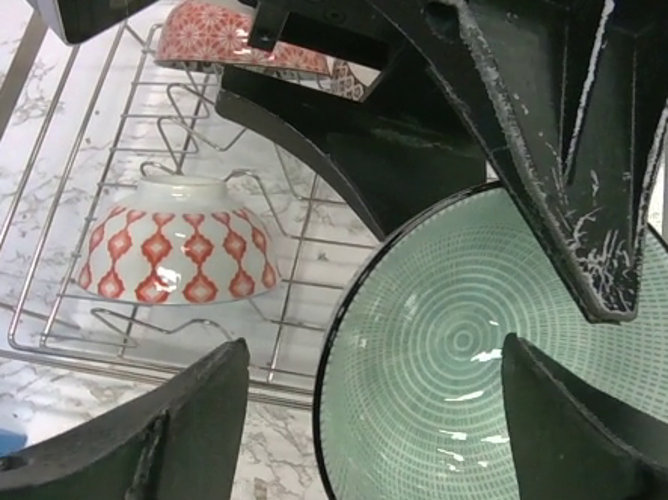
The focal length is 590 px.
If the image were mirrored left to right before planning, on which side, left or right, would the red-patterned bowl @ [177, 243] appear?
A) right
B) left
A) right
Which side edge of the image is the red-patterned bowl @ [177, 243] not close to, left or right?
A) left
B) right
B) right
